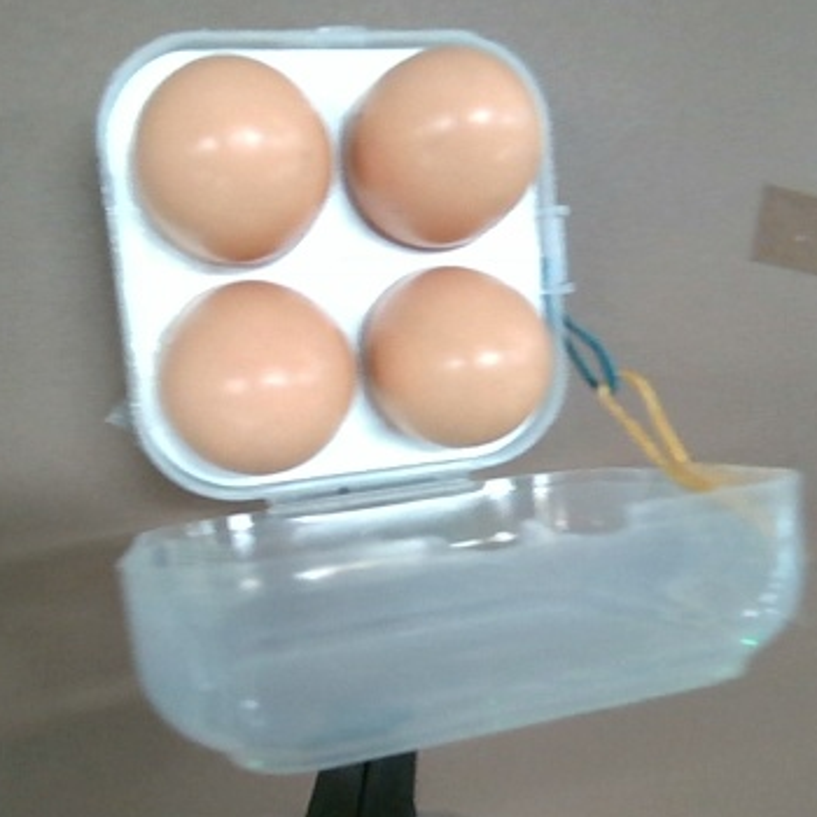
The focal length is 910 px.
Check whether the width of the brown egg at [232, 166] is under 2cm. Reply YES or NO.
NO.
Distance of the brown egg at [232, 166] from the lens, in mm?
175mm.
